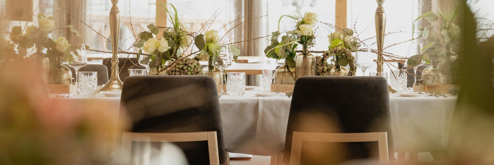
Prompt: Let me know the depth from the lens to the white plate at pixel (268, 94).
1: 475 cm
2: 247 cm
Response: 2: 247 cm

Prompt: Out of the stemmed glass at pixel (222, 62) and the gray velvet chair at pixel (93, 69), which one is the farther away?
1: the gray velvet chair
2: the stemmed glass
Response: 1: the gray velvet chair

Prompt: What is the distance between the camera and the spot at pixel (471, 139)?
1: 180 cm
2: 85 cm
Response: 2: 85 cm

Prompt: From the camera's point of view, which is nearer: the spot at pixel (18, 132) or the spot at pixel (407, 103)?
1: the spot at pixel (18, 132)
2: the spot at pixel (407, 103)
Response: 1: the spot at pixel (18, 132)

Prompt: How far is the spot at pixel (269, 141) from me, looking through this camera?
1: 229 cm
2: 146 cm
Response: 1: 229 cm

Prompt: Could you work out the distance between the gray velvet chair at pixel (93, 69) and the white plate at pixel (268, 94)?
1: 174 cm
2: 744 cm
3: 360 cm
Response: 1: 174 cm

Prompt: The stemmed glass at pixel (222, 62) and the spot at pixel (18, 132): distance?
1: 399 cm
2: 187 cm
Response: 2: 187 cm

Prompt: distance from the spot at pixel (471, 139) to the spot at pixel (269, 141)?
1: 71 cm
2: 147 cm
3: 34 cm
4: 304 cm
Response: 2: 147 cm

